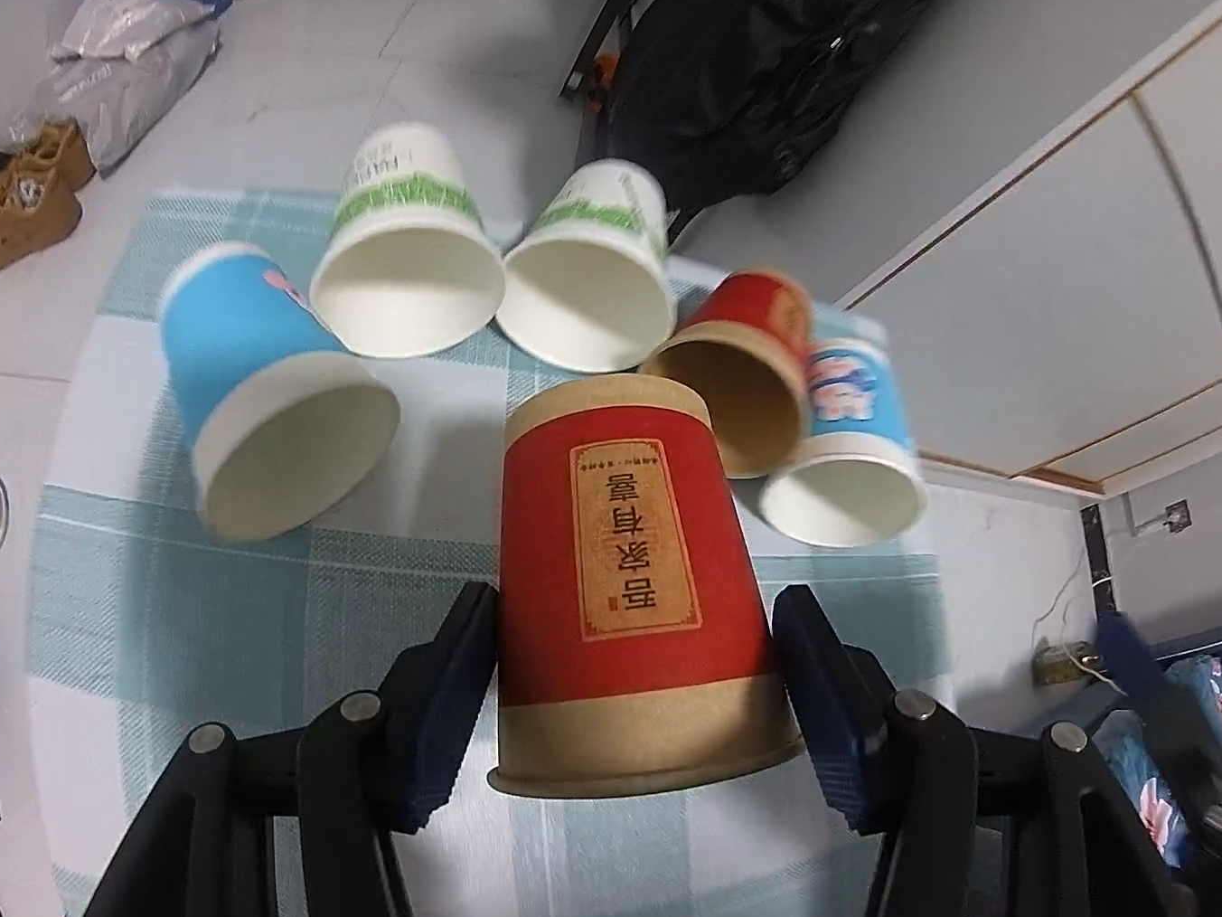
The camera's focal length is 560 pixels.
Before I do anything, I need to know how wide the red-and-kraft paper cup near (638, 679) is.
Approx. 5.1 cm.
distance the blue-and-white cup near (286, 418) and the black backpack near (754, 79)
Approx. 42.6 cm.
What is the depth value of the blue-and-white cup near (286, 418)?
Approx. 12.5 cm.
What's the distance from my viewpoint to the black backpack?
Approx. 36.6 cm.
